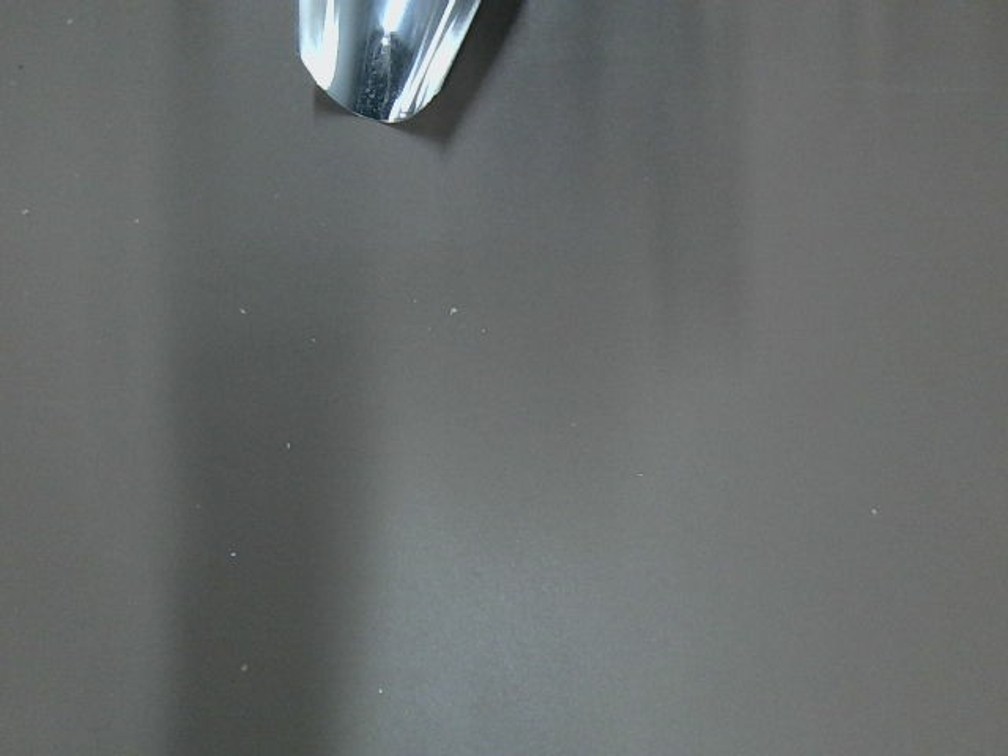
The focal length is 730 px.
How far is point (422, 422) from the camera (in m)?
0.356
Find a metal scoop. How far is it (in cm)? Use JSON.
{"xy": [386, 54], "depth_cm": 33.8}
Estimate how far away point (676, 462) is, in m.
0.355
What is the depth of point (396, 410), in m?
0.356
